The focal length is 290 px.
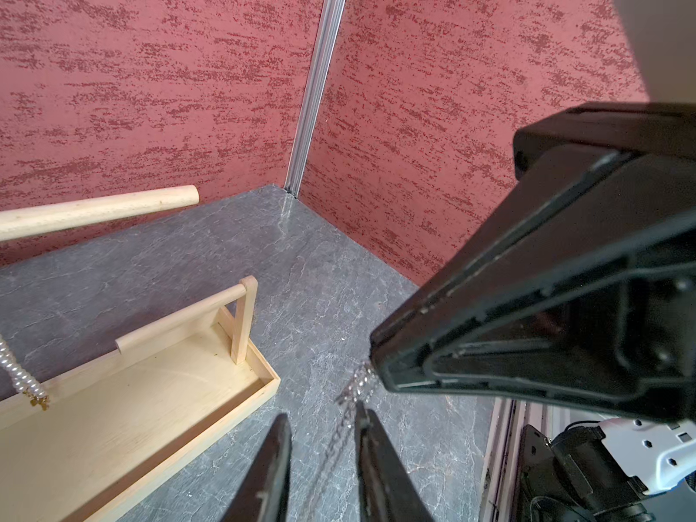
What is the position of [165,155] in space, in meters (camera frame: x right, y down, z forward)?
(-0.346, -0.187, 0.527)

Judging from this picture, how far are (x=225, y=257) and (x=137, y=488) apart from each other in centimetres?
37.2

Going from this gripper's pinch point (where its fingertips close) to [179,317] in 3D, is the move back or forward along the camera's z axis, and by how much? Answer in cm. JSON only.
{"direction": "forward", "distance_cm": 18.6}

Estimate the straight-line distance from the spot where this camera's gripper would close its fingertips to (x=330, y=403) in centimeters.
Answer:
37.0

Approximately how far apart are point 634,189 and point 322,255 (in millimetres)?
621

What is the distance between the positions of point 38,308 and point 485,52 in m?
0.820

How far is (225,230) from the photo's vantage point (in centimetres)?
62.5

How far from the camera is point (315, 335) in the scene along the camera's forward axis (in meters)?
0.512

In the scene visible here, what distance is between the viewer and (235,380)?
1.324 ft

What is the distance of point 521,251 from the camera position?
80mm

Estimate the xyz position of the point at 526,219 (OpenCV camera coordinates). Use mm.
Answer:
(49, -11, 85)

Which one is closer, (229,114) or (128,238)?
(128,238)

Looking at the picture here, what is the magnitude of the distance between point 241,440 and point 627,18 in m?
0.436

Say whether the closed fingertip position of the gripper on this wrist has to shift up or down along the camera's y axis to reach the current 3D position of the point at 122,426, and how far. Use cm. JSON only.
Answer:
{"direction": "down", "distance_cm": 12.8}

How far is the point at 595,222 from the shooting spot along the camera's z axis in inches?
2.85

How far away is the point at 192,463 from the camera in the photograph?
322 millimetres

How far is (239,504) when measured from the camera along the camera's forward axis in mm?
60

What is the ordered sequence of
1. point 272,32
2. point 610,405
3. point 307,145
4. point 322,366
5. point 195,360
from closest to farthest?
point 610,405
point 195,360
point 322,366
point 272,32
point 307,145

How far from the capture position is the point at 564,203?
0.273 feet

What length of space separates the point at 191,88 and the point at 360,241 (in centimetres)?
52.6

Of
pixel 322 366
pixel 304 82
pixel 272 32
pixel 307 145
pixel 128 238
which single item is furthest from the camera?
pixel 307 145

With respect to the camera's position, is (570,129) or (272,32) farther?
(272,32)

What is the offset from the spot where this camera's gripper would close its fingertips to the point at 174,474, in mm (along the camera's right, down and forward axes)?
(-184, 170, 214)

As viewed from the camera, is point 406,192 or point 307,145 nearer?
point 406,192

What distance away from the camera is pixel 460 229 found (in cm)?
69.4

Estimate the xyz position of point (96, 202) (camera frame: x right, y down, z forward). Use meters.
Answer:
(-0.195, -0.043, 0.213)

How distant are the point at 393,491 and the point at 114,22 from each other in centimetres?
56.1
